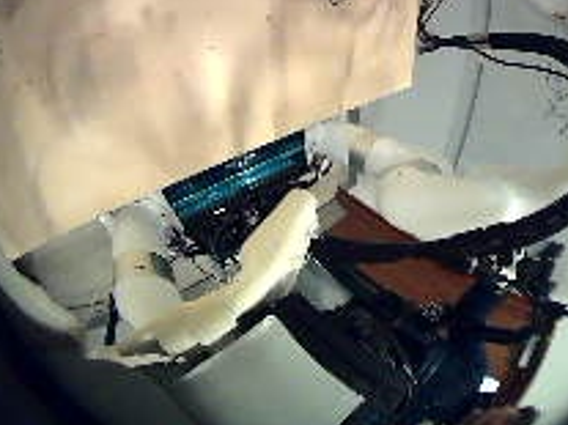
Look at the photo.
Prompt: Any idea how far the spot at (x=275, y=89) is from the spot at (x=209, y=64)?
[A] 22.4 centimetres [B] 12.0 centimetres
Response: B

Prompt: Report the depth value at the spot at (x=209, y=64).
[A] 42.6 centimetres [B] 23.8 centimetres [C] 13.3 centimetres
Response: B

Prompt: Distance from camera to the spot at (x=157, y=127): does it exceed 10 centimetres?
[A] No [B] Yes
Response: B

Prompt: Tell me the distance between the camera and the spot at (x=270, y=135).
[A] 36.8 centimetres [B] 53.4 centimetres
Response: A

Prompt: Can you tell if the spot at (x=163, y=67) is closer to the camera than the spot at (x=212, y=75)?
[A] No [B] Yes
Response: B

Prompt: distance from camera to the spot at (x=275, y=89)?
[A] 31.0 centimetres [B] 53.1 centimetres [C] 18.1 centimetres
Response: A

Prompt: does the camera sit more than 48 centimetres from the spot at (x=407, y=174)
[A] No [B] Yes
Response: A

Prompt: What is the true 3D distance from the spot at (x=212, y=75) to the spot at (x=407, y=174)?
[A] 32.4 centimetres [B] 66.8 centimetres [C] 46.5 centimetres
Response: A

